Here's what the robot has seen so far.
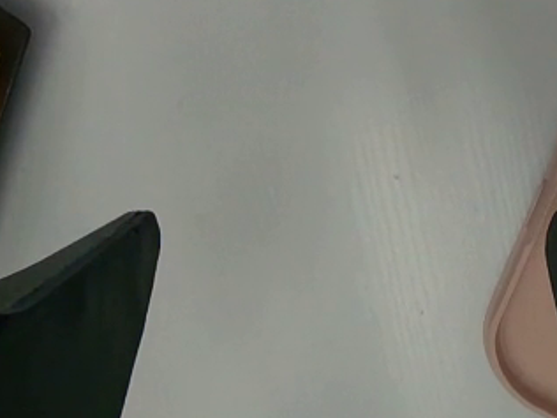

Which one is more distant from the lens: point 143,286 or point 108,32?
Point 108,32

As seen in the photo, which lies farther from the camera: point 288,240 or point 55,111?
Point 55,111

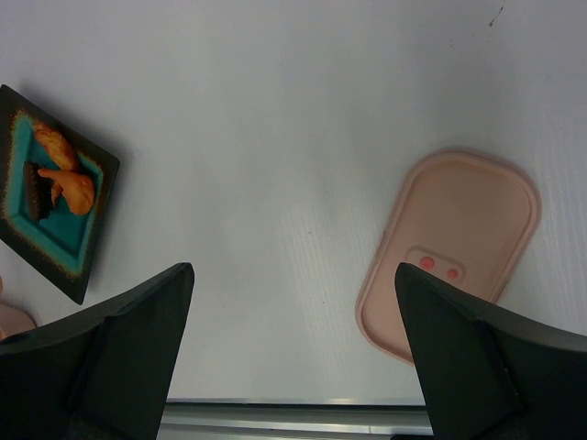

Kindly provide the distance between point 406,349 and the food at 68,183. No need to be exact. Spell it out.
Forty centimetres

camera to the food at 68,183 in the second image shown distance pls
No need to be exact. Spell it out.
Forty centimetres

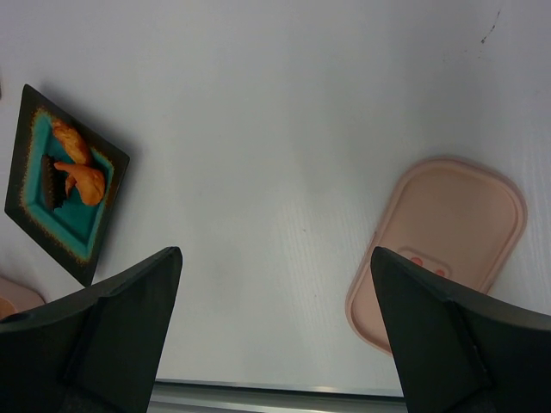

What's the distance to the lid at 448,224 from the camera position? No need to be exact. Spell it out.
Twenty-eight centimetres

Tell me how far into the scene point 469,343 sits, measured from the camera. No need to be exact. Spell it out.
Seven centimetres

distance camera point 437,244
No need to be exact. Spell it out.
Twenty-nine centimetres

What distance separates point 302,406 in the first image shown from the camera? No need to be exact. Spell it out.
Forty centimetres

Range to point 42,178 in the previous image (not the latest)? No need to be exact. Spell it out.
Forty-four centimetres

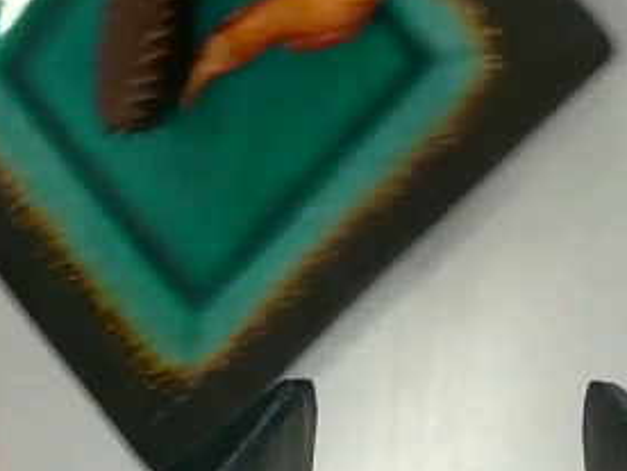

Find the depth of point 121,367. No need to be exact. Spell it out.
Thirty-two centimetres

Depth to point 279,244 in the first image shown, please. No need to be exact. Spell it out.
Thirty-seven centimetres

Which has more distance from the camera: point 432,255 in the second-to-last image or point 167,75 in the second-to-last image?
Point 167,75 in the second-to-last image

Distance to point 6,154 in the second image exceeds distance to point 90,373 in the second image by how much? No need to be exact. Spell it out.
Thirty-nine centimetres

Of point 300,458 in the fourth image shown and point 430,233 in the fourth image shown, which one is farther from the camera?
Point 430,233 in the fourth image shown

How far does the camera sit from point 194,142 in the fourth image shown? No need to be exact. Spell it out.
Thirty-two centimetres

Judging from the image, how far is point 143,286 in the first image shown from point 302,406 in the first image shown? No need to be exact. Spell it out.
Twenty-seven centimetres

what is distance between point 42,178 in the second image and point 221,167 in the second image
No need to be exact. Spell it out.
Twenty-five centimetres

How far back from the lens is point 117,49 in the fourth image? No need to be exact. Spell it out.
Thirty centimetres

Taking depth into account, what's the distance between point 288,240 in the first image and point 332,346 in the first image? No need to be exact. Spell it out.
Six centimetres

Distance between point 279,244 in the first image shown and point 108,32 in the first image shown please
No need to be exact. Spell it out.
Fifteen centimetres

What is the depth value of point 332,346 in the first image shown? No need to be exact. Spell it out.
Thirty-eight centimetres

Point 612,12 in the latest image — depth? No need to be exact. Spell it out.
Twenty-six centimetres

